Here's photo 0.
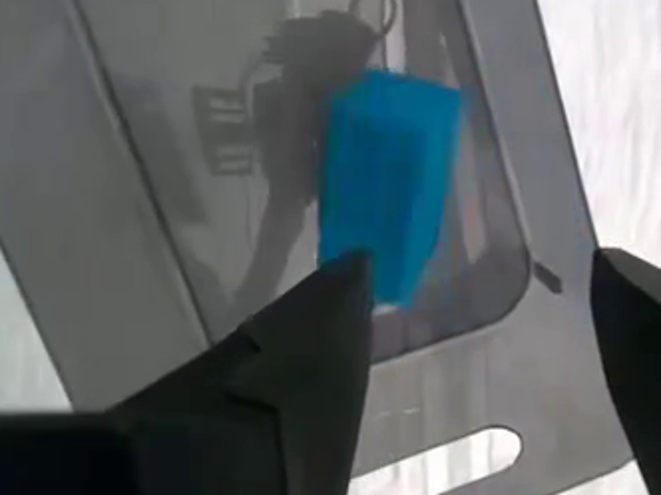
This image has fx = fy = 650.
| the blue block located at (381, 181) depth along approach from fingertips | 0.094 meters |
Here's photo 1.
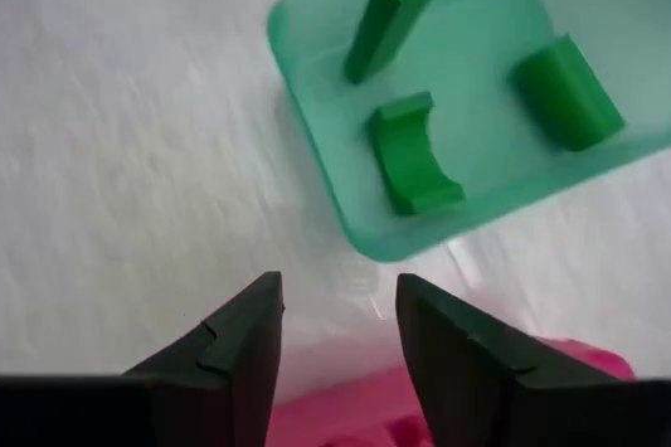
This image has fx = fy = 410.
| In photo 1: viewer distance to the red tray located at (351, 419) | 0.197 meters |
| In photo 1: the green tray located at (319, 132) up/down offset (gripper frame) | 0.019 meters up |
